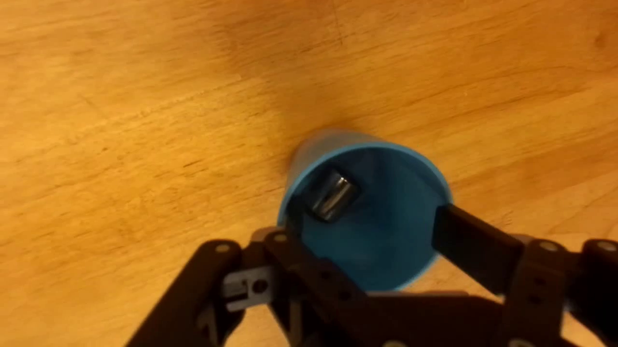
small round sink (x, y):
not visible
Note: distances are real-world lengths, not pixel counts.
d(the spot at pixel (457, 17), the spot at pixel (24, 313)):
33.0 centimetres
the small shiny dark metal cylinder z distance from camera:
22.2 centimetres
